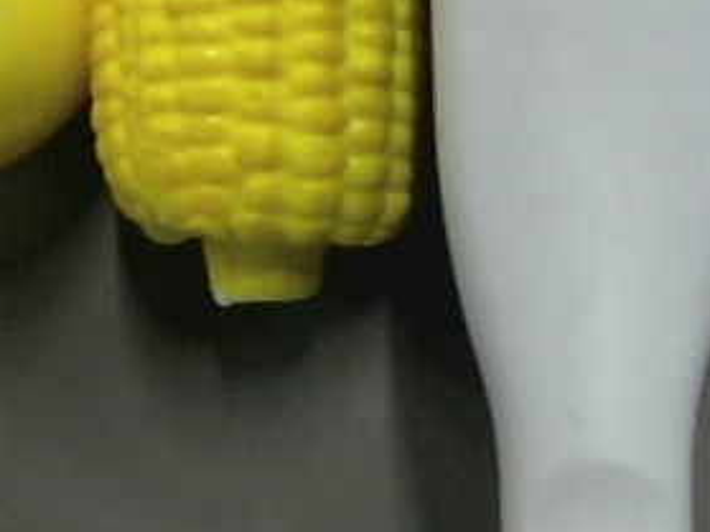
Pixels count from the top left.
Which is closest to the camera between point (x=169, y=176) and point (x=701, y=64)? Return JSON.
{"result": "point (x=701, y=64)"}

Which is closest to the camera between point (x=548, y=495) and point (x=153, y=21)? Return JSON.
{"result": "point (x=548, y=495)"}

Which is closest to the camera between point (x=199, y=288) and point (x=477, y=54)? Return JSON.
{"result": "point (x=477, y=54)"}

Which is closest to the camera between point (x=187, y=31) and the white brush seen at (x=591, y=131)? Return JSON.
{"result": "white brush seen at (x=591, y=131)"}

